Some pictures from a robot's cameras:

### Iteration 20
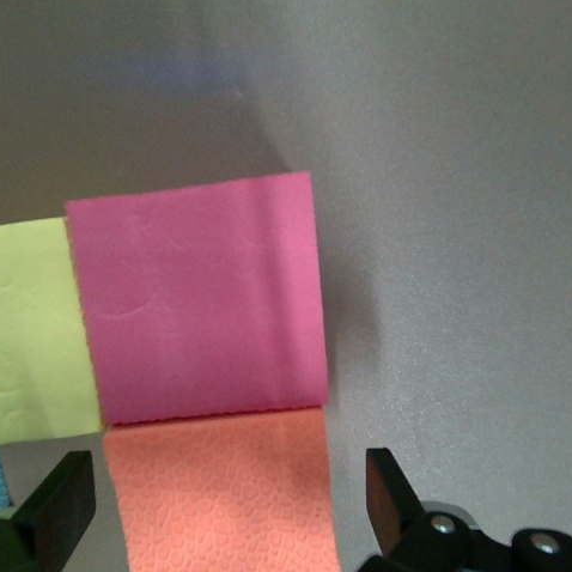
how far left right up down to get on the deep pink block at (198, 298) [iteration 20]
Approximately 5 millimeters left and 62 millimeters up.

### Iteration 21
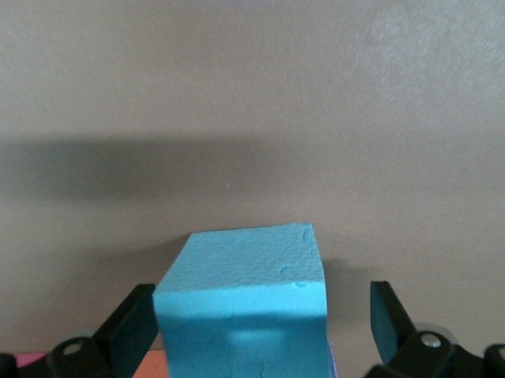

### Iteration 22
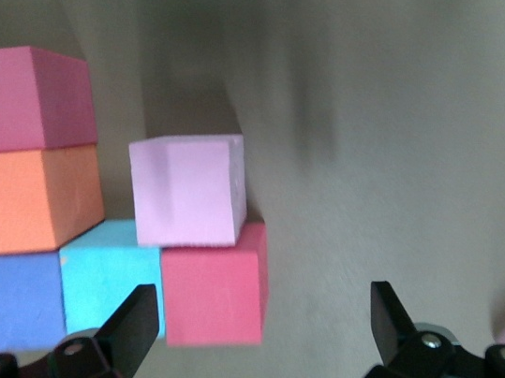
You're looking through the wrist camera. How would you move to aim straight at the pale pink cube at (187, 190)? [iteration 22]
It needs 48 millimeters left and 33 millimeters up.
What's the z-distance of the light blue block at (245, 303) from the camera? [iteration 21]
Close to 121 millimeters.
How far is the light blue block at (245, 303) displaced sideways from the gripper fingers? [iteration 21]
About 4 millimeters left.
